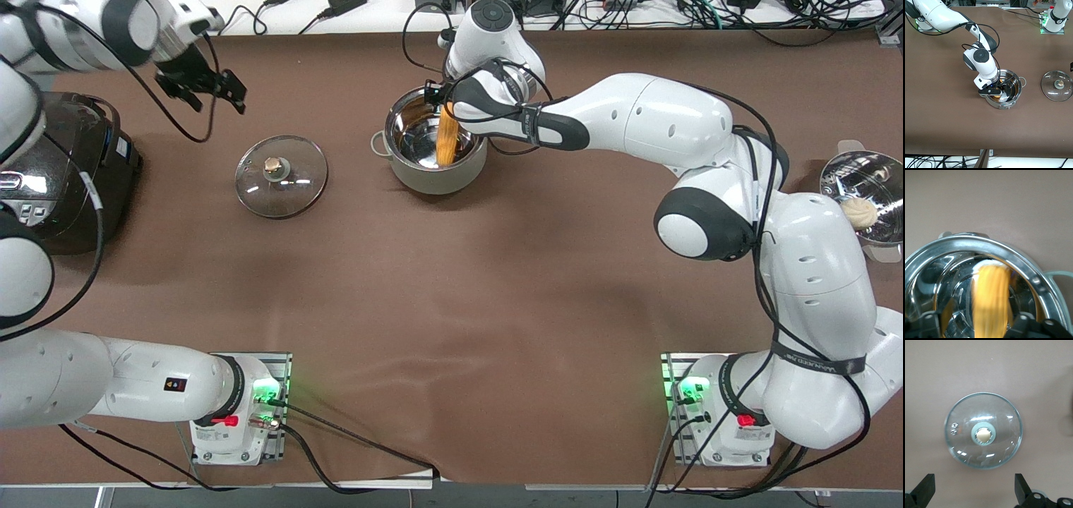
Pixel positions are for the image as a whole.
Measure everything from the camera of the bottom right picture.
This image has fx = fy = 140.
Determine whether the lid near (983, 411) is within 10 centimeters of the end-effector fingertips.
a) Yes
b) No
b) No
